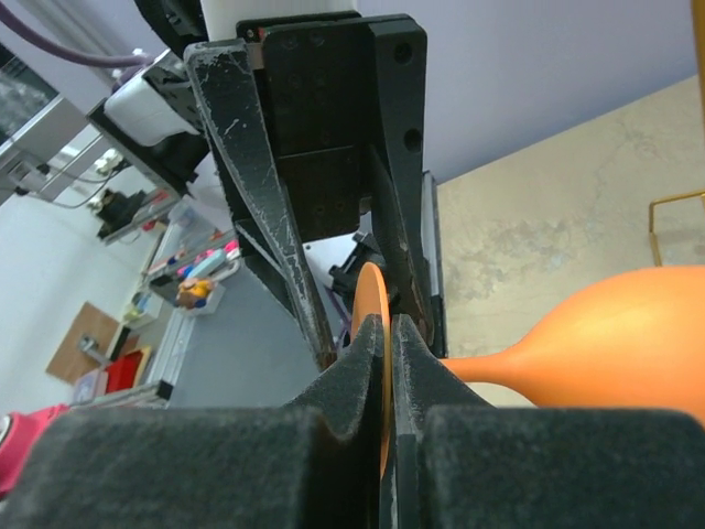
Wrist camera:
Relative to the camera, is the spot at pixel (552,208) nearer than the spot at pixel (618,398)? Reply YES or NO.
NO.
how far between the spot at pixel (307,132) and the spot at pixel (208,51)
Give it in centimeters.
Around 5.2 cm.
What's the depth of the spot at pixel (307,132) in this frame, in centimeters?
Around 20.6 cm.
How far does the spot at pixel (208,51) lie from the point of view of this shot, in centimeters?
Around 16.7 cm.
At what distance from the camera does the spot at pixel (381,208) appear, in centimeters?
Around 21.1 cm.
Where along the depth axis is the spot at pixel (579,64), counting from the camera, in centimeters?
Around 63.8 cm.
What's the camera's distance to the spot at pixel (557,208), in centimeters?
Around 60.4 cm.
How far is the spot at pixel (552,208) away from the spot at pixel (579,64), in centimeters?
Around 21.3 cm.
